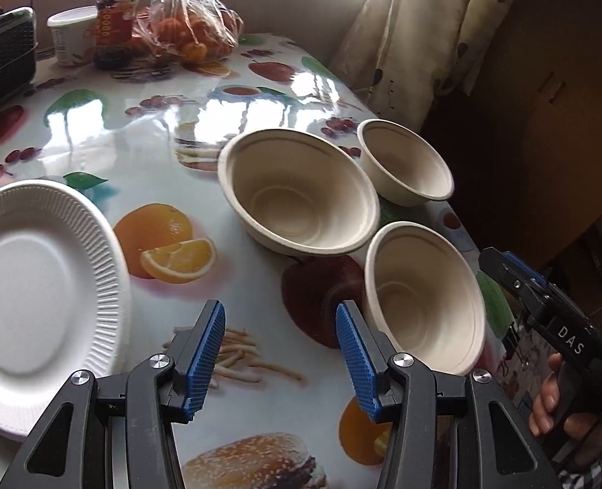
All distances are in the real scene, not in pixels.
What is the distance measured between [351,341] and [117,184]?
0.217 m

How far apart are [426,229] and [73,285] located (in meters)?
0.274

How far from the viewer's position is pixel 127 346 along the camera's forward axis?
0.418 feet

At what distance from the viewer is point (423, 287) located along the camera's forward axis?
0.243m

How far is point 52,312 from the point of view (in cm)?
11.9

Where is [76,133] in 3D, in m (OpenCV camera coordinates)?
(-0.231, -0.115, 0.202)

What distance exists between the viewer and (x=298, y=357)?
181mm

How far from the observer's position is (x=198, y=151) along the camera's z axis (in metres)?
0.248

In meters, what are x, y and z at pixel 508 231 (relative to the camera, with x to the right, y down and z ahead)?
(0.720, -0.037, 0.767)

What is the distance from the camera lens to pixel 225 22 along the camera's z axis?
354mm

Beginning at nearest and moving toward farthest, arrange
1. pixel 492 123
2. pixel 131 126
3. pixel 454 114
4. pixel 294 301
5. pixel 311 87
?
pixel 294 301 < pixel 131 126 < pixel 311 87 < pixel 492 123 < pixel 454 114

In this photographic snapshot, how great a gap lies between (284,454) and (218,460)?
0.042 m

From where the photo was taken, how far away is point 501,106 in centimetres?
68.9

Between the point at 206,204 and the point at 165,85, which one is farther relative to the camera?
the point at 165,85

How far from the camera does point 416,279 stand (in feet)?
0.797

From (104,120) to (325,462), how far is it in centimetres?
37.3

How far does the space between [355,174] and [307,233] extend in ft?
0.226

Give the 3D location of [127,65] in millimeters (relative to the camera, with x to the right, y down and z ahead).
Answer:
(-259, -274, 296)

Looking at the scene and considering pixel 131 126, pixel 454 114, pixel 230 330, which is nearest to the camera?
pixel 230 330

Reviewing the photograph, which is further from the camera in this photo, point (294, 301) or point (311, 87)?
point (311, 87)

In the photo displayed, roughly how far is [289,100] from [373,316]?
0.332 metres

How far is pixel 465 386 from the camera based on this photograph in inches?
2.70

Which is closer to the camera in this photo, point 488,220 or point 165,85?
point 165,85
